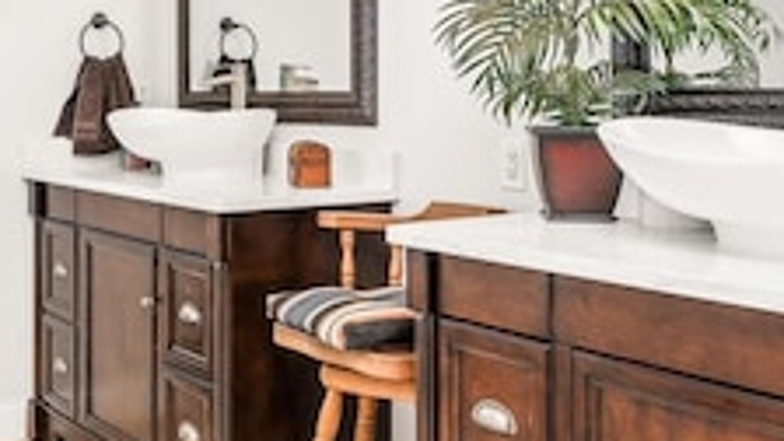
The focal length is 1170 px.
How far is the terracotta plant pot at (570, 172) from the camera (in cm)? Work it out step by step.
Edge pixels: (533, 172), (622, 172)
Actual span ≈ 16.8 cm
Span in the image = 622 - 533 = 89 px
Depth = focal length · actual span / span in the image = 1170 · 16.8 / 89 = 220.9 cm
